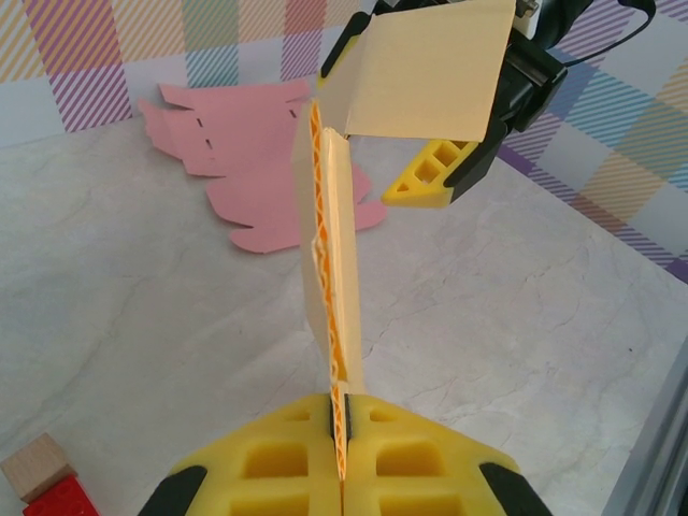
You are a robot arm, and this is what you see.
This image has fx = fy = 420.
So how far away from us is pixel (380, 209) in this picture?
I'd estimate 553 mm.
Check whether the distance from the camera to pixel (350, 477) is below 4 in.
Yes
